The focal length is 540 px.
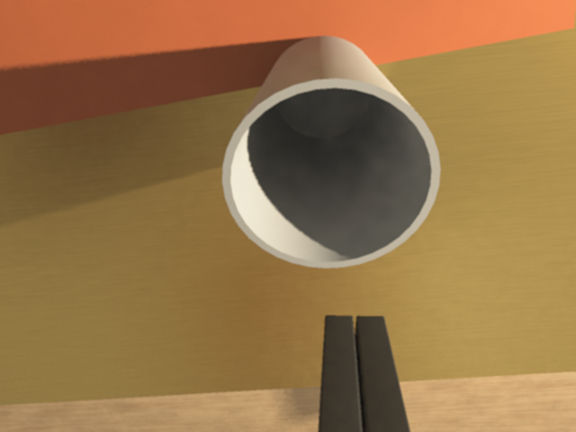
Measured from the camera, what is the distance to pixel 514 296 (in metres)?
0.337

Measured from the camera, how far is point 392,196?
21.5 centimetres

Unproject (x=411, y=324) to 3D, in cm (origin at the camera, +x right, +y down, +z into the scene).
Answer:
(8.1, 7.1, 35.3)

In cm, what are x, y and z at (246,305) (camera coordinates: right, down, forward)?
(-2.7, 5.8, 34.7)

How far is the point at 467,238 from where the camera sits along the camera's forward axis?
313 mm

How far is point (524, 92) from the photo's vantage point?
0.866 ft

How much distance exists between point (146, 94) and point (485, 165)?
18.0cm

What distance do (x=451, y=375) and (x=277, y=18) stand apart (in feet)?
0.888

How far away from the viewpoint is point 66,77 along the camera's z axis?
263 mm

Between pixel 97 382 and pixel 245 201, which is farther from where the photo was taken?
pixel 97 382

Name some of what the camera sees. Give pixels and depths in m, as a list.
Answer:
- cup [329, 160]: 0.258 m

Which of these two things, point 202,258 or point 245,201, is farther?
point 202,258

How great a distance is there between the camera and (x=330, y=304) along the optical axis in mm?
345

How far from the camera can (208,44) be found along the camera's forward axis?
0.829 ft

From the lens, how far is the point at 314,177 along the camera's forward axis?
248 mm

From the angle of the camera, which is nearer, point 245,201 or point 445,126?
point 245,201

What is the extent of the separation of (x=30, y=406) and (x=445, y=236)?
138.4 cm

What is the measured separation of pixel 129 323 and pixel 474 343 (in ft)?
0.760
